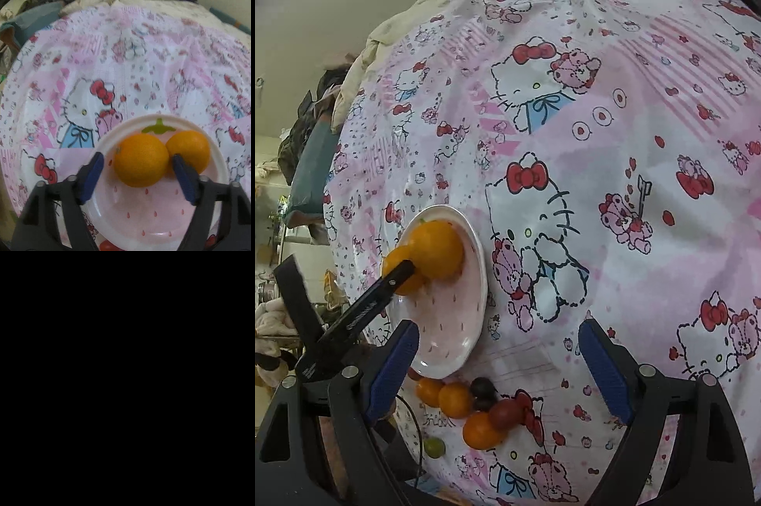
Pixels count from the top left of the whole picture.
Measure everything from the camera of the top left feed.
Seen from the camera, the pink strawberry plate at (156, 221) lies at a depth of 11.8 cm.
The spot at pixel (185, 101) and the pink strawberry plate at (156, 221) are 20.4 cm apart.
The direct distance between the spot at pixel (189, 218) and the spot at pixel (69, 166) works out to 18.4 cm.
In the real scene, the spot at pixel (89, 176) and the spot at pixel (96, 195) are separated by 6.3 cm, point to point.
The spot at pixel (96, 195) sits 12.4 cm from the camera.
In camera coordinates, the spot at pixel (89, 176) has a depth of 8.2 cm.
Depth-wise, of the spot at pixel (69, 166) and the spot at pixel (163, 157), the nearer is the spot at pixel (163, 157).
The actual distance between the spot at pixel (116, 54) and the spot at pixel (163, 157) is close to 24.7 cm.
